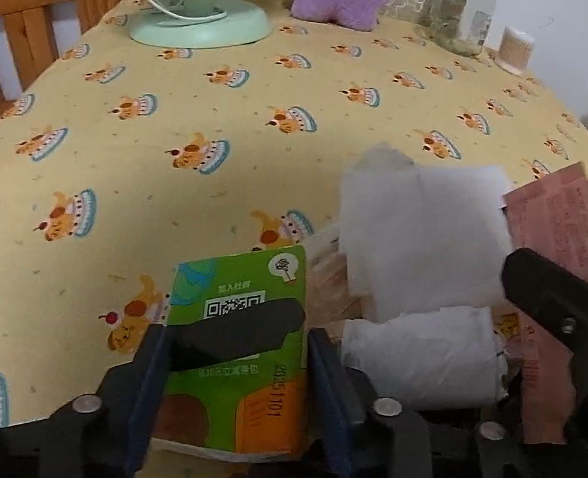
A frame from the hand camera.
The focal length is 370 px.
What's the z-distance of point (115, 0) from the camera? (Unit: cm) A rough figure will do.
approx. 44 cm
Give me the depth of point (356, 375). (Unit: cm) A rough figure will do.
approx. 9 cm
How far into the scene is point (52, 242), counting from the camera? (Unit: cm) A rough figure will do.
approx. 16 cm
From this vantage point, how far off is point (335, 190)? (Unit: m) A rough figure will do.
approx. 0.21 m
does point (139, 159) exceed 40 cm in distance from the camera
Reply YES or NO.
NO
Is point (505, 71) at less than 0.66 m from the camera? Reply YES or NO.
YES
